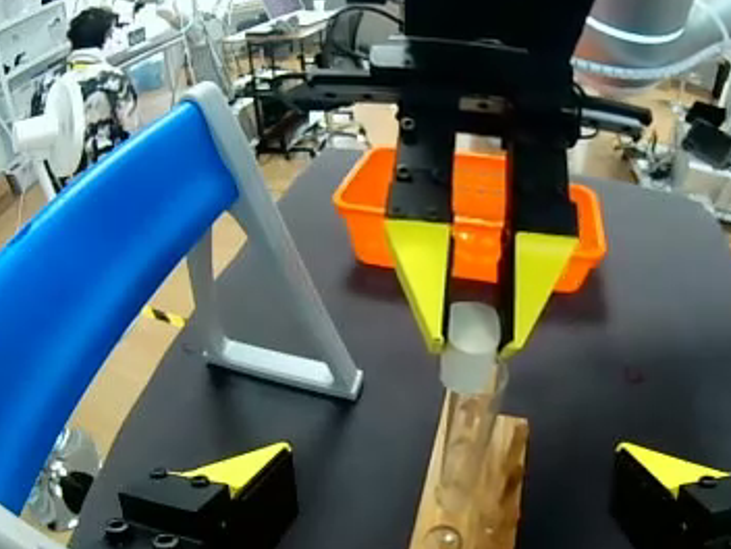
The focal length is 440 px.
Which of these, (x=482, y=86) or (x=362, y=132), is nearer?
(x=482, y=86)

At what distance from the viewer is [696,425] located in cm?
31.0

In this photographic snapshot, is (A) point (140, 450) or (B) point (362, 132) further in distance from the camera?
(B) point (362, 132)

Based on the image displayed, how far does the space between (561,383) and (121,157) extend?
0.389 meters

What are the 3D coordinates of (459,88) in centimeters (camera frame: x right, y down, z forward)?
(3.8, -8.1, 17.6)

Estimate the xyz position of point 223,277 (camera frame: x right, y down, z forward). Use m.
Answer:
(-0.178, 0.003, 0.530)

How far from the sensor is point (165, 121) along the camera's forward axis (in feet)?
0.713

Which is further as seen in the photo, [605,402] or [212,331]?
[212,331]

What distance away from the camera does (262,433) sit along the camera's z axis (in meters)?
0.368

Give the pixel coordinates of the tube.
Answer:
[462,414]

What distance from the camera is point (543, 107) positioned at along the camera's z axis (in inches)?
6.51

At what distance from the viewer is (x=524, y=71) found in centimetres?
16.6

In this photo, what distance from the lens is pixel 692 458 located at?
0.939 feet

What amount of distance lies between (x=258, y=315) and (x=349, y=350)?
0.117 metres

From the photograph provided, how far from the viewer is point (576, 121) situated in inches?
6.66

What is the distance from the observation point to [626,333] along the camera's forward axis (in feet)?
1.331

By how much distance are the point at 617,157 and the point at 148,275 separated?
287.9 cm

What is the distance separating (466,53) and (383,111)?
9.738 ft
